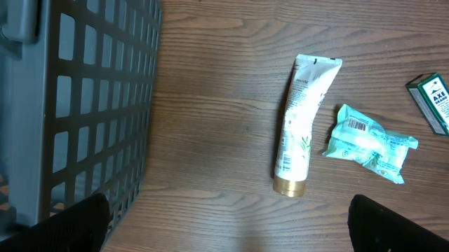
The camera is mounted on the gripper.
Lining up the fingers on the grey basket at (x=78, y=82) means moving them 9.8 centimetres to the left and 3.2 centimetres up.
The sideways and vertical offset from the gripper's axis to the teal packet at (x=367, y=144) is 20.2 centimetres to the right and 9.2 centimetres down.
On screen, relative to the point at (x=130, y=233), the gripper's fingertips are higher.
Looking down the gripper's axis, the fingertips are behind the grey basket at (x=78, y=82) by 7.9 centimetres.
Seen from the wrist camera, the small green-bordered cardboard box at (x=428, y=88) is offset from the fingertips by 28.8 centimetres to the right.
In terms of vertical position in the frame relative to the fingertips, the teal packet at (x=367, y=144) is further up.
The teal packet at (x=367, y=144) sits 30.4 centimetres from the gripper's fingertips.
